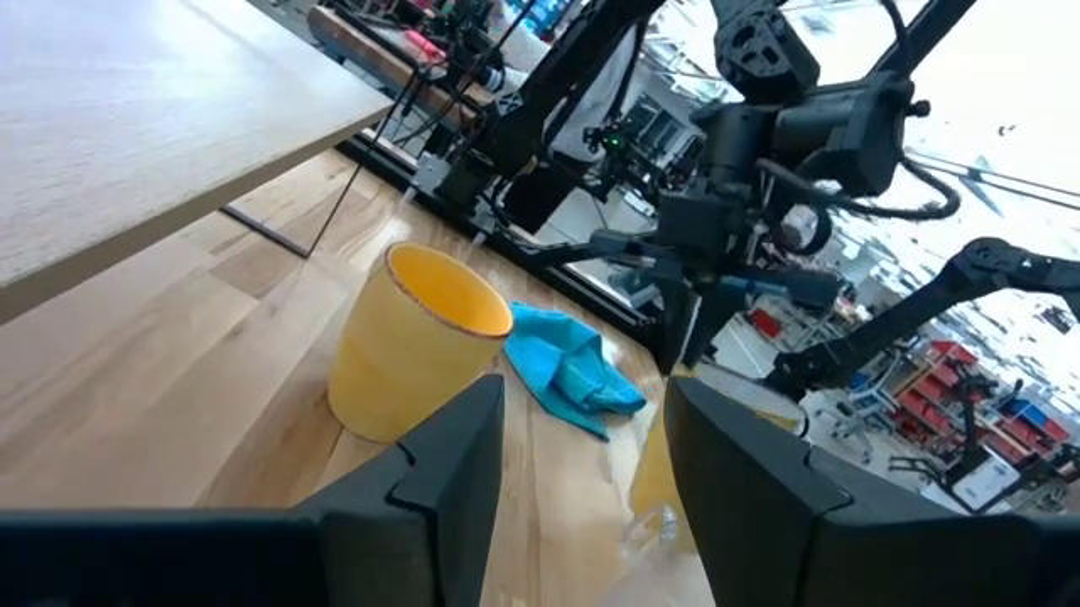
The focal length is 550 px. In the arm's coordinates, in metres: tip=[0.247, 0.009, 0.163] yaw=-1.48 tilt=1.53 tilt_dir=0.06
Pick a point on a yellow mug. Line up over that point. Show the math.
Yellow mug: at (429, 322)
Where the gripper would land: below the picture
Offset right in the picture: about -0.023 m
Offset up in the picture: about 0.173 m
Picture right, in the arm's axes = (cos(yaw), sin(yaw)) = (cos(-1.48), sin(-1.48)) = (0.091, -0.996)
Picture up, in the arm's axes = (-sin(yaw), cos(yaw)) = (0.996, 0.091)
Move = offset right * picture right + offset up * picture up = -0.023 * (0.091, -0.996) + 0.173 * (0.996, 0.091) = (0.170, 0.039) m
New position = tip + move = (0.247, 0.009) + (0.170, 0.039) = (0.417, 0.048) m
Distance to move = sqrt(0.170^2 + 0.039^2) = 0.174 m
Lined up before moving (within 0.02 m)? 0.174 >= 0.02, so no
